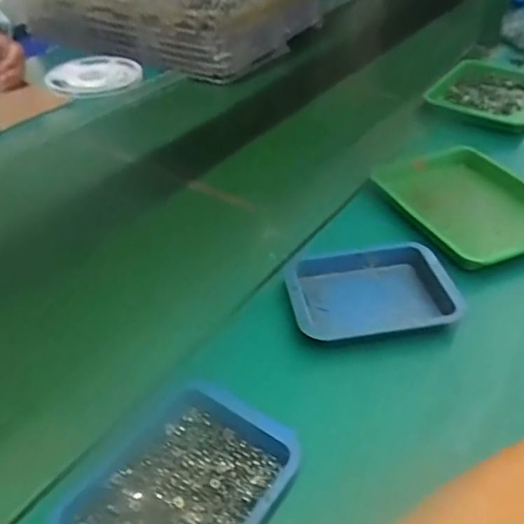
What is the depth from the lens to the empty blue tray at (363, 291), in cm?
51.7
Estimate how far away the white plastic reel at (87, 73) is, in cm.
99.0
